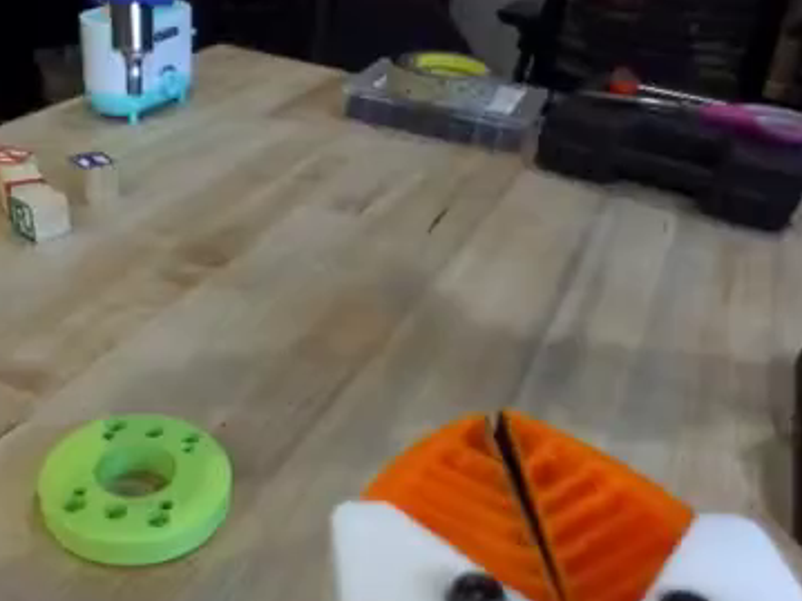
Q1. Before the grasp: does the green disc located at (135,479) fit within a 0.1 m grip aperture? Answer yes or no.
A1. yes

